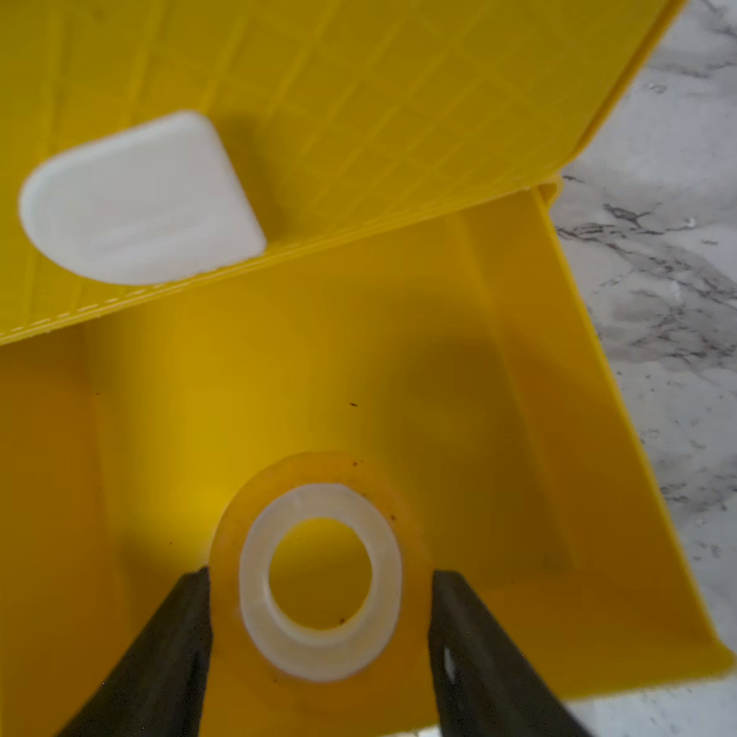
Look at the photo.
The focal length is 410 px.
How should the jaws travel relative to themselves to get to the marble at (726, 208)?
right by 17.0cm / up by 6.6cm / forward by 11.7cm
